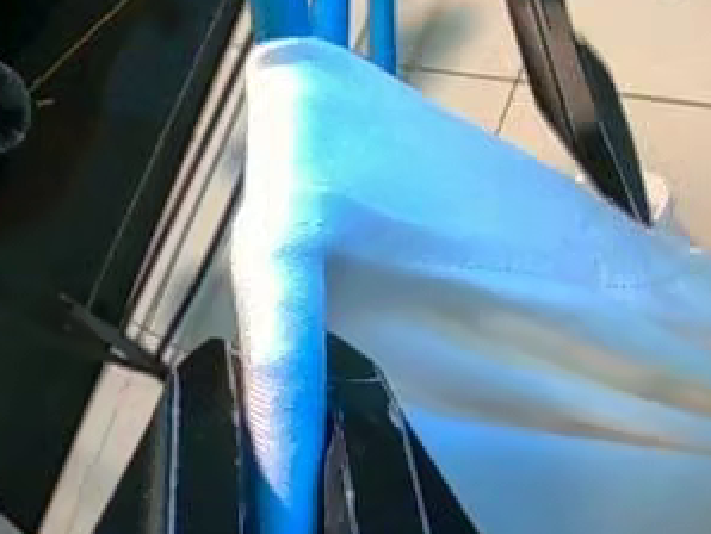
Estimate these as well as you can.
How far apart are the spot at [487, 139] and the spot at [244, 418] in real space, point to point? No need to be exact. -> approximately 2 inches
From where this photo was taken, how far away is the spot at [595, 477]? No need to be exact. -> approximately 6 inches
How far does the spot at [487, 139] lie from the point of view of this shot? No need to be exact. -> approximately 5 inches
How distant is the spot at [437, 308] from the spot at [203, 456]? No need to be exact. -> approximately 2 inches
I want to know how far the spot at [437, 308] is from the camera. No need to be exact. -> approximately 5 inches
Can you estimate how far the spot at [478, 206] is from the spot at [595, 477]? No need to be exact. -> approximately 2 inches
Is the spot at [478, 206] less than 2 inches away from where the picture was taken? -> no
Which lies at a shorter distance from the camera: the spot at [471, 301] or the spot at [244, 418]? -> the spot at [244, 418]
